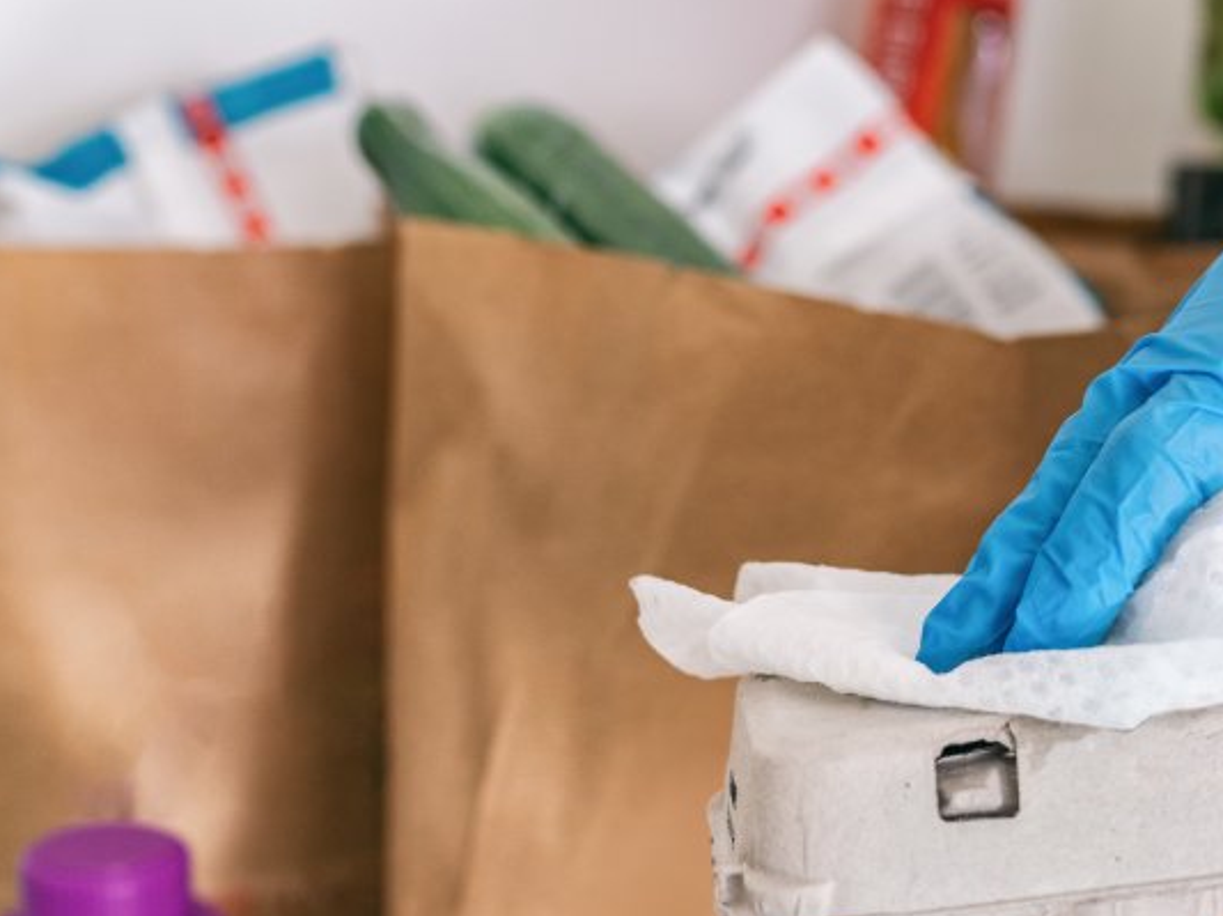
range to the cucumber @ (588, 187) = 35.1 in
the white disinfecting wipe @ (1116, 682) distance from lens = 24.1 in
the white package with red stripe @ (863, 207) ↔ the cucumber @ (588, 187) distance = 3.6 in
